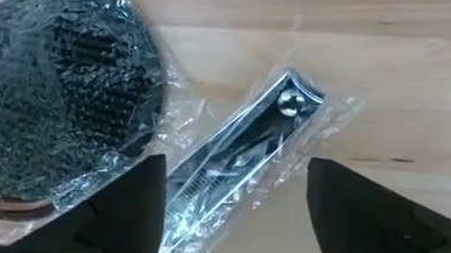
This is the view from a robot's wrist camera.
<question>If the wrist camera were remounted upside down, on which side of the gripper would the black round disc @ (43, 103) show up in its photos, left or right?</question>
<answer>Right</answer>
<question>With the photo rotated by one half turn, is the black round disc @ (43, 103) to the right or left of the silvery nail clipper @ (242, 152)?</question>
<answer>Right</answer>
